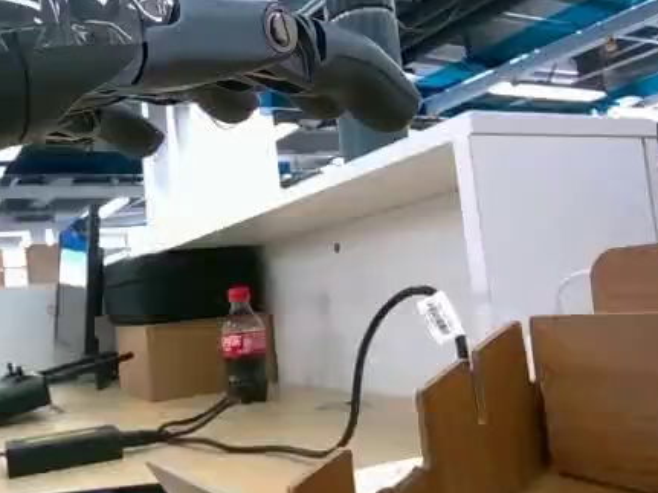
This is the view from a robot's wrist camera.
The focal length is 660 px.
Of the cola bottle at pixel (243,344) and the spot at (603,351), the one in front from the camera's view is the spot at (603,351).
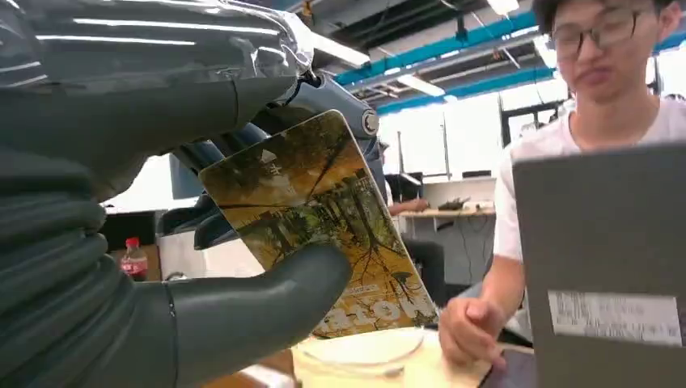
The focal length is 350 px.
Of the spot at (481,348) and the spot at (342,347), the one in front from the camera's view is the spot at (481,348).
